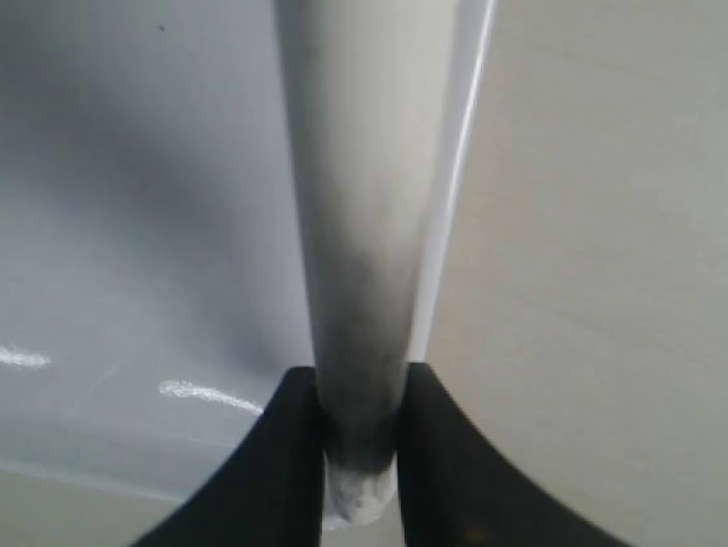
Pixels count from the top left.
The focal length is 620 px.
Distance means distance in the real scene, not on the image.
[INFO] range the spot at x=445, y=269 to the spot at x=23, y=274: 11.4 centimetres
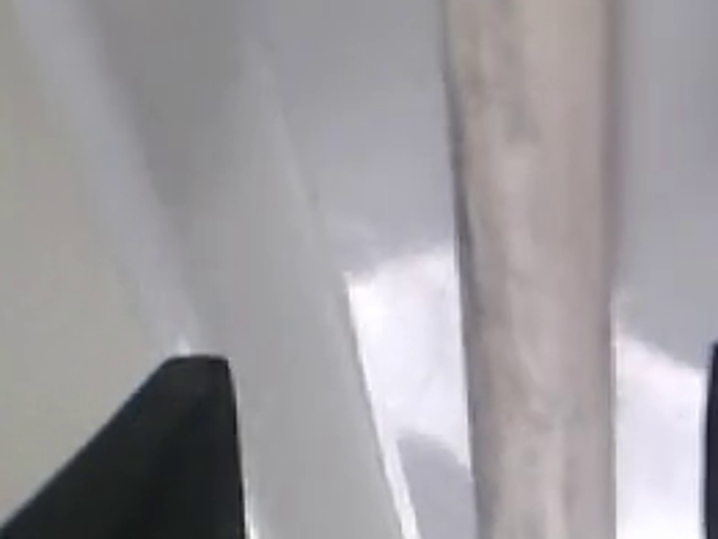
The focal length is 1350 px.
[INFO] range the spot at x=290, y=507 to the spot at x=70, y=295: 3.9 centimetres
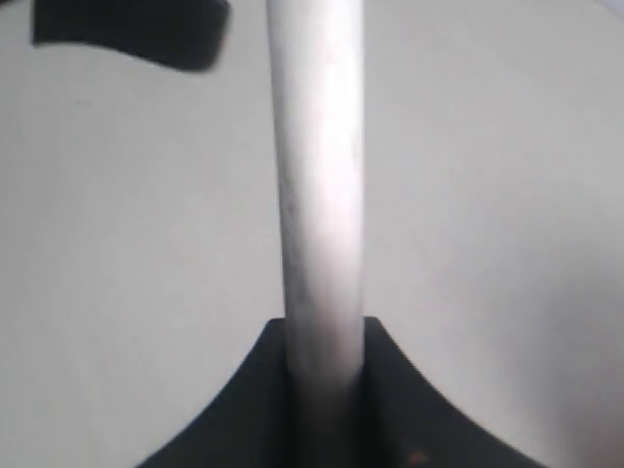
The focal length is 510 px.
[INFO] range the spot at x=560, y=454 to the spot at x=352, y=433: 27.4 centimetres
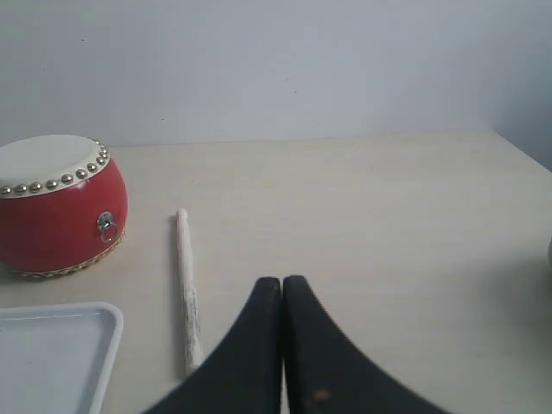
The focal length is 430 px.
[INFO] range the spot at x=313, y=329 to the spot at x=36, y=119: 69.4 centimetres
